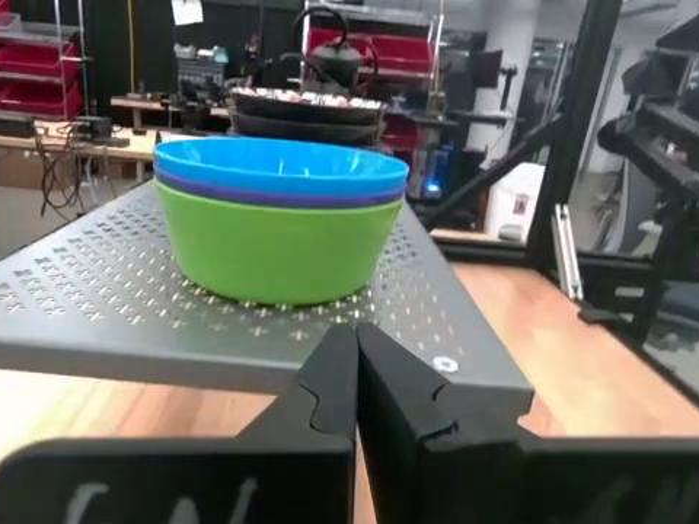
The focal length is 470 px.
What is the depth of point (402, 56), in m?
4.747
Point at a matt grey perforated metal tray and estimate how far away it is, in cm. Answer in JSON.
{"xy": [88, 307], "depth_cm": 19.0}
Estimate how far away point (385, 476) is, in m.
0.078
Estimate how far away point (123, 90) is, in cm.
485.2
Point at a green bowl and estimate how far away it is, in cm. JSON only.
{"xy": [270, 255], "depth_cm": 18.5}
